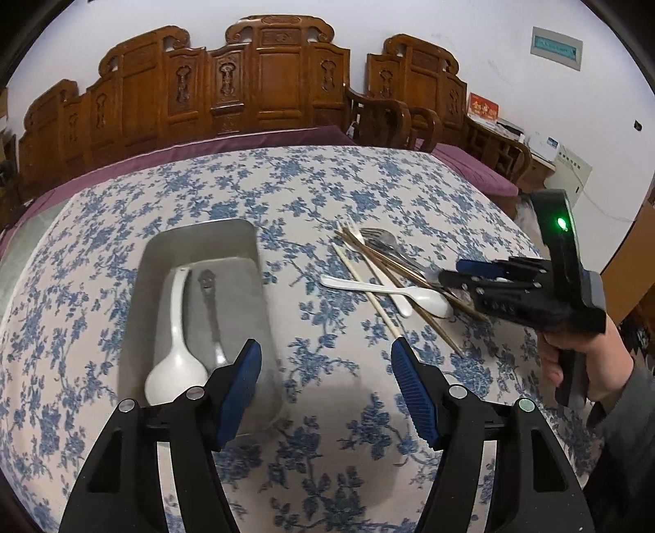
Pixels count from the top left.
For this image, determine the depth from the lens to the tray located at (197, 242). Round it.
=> 10 inches
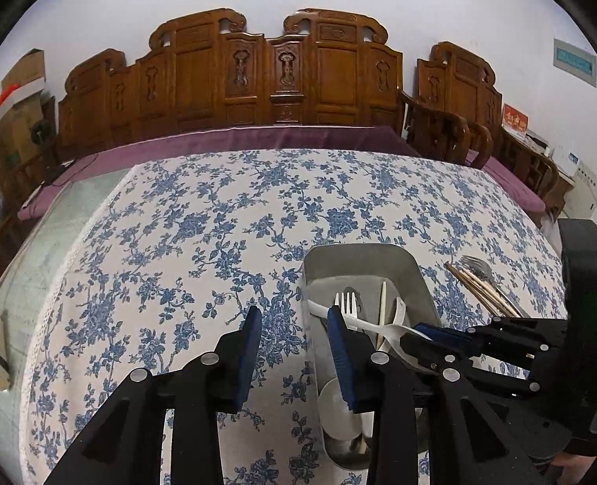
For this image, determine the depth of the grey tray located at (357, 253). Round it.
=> 10 inches
